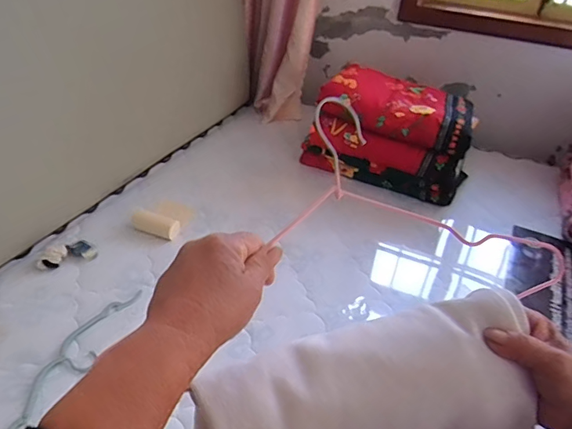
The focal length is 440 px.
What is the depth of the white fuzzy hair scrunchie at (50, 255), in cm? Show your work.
Edge pixels: (62, 244), (42, 269)
Real size: about 8.2 cm
Size in the image = sqrt((62 - 42)^2 + (269 - 244)^2) = 32 px
Distance = focal length * real size / size in the image = 440 * 8.2 / 32 = 112.7 cm
